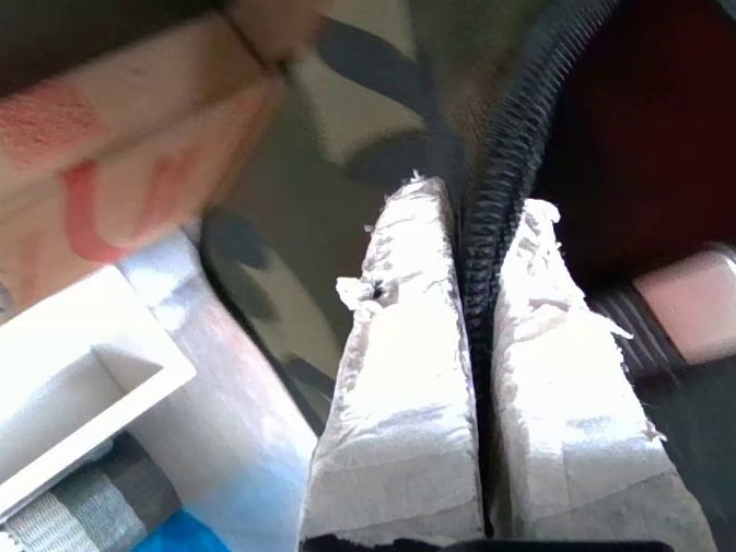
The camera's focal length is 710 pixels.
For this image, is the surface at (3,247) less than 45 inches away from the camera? yes
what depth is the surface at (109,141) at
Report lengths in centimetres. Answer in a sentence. Looking through the camera, the surface at (109,141) is about 48.1 centimetres away.
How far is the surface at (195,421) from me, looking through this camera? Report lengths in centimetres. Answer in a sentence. From the lens, the surface at (195,421) is about 120.0 centimetres away.
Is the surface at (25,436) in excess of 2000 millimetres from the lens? no
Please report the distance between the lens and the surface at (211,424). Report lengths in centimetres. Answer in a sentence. Seen from the camera, the surface at (211,424) lies at a depth of 115.5 centimetres.
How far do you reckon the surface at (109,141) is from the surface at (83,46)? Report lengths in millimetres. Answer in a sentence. The segment joining the surface at (109,141) and the surface at (83,46) has a length of 63 millimetres.
